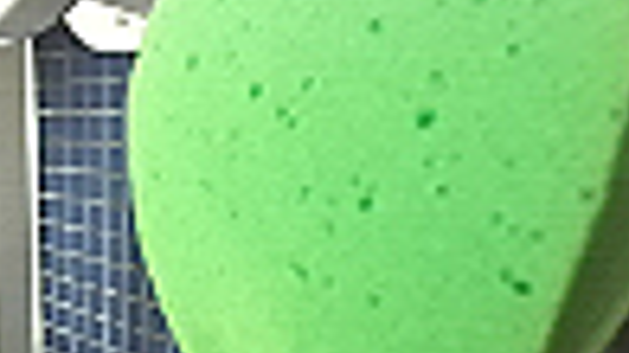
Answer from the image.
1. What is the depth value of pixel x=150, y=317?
92.5 cm
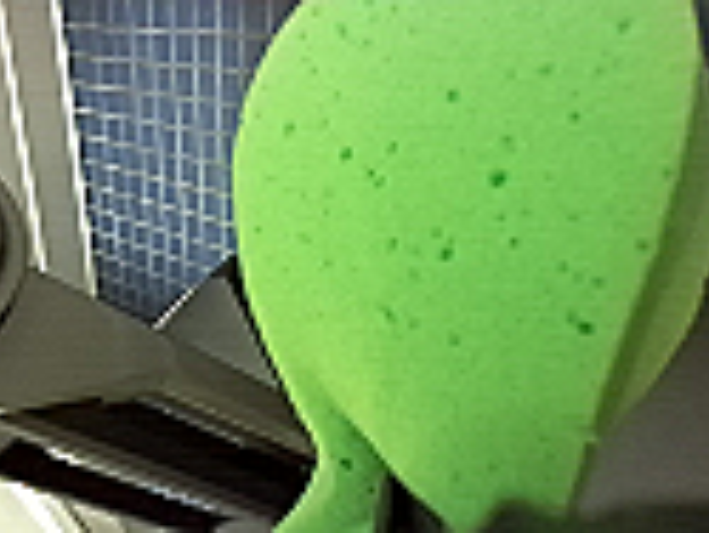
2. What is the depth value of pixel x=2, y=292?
23.1 cm
